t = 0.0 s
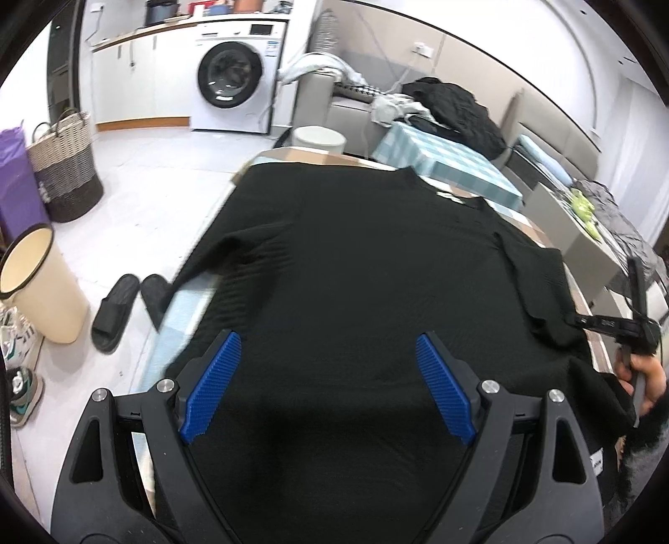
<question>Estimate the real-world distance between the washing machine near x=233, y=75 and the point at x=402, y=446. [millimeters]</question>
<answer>around 2390 millimetres</answer>
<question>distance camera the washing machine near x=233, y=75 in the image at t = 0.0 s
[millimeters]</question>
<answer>around 1611 millimetres</answer>
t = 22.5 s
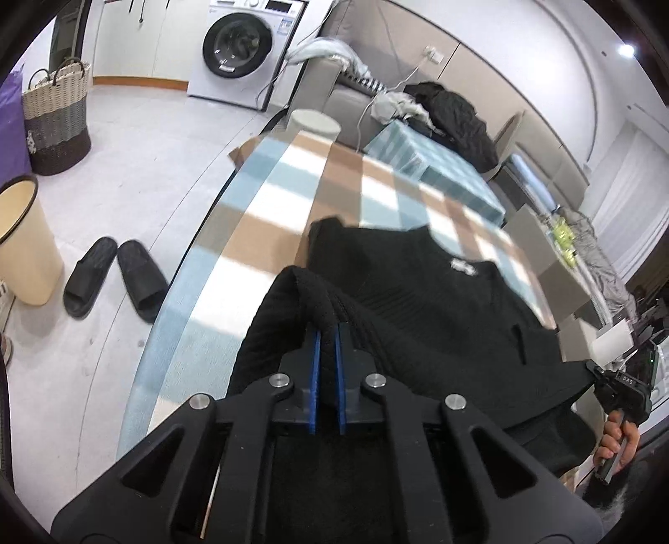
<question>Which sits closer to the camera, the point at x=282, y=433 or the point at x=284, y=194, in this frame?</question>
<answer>the point at x=282, y=433</answer>
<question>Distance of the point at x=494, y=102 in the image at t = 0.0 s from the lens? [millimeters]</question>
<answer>around 2098 millimetres</answer>
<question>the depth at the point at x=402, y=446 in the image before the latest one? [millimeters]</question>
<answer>around 160 millimetres</answer>
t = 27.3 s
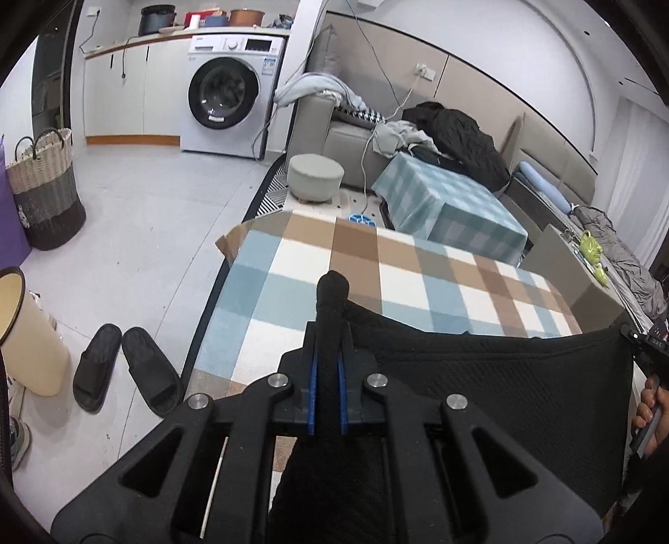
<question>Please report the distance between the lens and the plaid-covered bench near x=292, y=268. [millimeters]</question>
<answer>around 330 millimetres</answer>
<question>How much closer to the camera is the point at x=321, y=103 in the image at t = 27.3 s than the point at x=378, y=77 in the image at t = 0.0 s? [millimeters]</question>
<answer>671 millimetres</answer>
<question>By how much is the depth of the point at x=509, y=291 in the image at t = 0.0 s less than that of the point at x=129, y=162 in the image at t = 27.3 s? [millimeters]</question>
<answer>1205 millimetres</answer>
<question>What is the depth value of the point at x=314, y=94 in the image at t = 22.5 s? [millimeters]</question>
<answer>around 1514 millimetres</answer>
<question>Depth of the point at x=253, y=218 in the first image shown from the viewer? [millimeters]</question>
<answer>around 300 millimetres</answer>
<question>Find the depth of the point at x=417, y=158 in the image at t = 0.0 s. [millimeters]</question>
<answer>around 1158 millimetres</answer>
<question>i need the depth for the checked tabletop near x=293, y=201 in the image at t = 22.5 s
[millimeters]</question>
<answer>around 338 millimetres</answer>
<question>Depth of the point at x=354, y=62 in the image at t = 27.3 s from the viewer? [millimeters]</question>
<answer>around 1722 millimetres</answer>
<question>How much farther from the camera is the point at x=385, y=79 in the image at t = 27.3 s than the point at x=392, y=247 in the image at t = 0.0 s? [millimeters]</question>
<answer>1500 millimetres</answer>
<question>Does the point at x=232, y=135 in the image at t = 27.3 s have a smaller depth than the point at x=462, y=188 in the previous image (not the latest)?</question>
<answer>no</answer>
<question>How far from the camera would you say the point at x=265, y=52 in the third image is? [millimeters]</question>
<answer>around 1321 millimetres</answer>
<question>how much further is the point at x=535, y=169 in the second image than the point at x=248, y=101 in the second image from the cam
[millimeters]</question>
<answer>around 567 millimetres</answer>
